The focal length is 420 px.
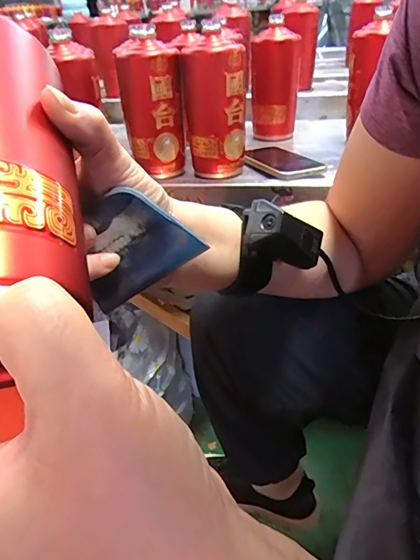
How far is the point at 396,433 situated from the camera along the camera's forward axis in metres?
0.352

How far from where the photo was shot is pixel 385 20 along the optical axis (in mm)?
620

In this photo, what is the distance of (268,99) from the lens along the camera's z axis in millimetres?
738

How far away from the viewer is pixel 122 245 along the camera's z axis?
24.4 centimetres

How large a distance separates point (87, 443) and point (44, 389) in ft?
0.053

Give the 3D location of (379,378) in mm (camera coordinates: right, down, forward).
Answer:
(161, 93, 395)

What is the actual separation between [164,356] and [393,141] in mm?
667

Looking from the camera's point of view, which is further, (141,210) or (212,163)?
(212,163)

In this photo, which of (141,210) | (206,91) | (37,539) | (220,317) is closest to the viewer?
(37,539)

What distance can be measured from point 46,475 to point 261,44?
778mm

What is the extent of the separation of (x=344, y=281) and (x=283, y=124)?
463mm

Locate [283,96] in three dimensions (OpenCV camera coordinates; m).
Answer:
(0.129, -0.322, 0.732)

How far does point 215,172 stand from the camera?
60.3 cm

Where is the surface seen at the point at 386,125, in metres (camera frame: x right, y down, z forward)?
(0.122, -0.106, 0.288)

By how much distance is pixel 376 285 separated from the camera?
407 mm

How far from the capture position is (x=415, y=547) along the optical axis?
319mm

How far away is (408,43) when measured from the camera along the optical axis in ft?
0.829

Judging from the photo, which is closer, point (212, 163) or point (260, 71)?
point (212, 163)

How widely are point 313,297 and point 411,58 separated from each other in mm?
203

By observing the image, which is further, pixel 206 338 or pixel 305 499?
pixel 305 499

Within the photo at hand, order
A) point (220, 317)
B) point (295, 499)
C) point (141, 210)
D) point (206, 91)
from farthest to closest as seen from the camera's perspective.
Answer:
point (295, 499)
point (206, 91)
point (220, 317)
point (141, 210)

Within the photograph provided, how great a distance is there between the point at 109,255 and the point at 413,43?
221mm

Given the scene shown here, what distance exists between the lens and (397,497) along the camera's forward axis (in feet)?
1.097
